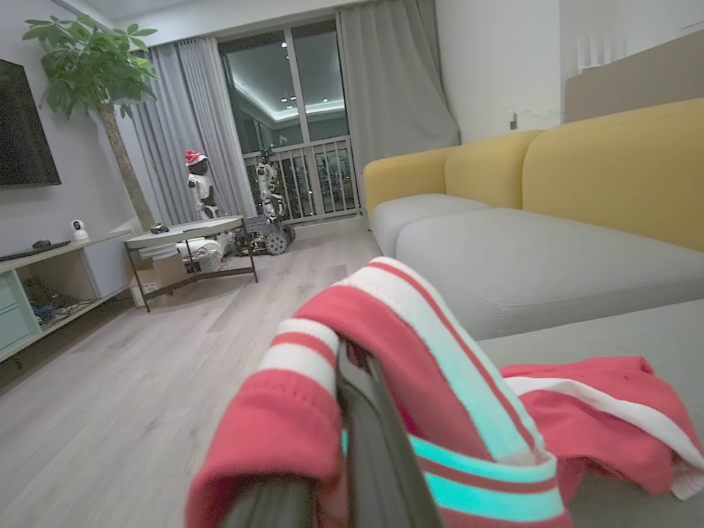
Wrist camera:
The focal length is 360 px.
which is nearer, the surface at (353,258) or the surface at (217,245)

The surface at (353,258)

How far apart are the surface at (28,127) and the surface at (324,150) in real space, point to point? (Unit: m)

2.63 m

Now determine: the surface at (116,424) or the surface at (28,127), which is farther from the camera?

The surface at (28,127)

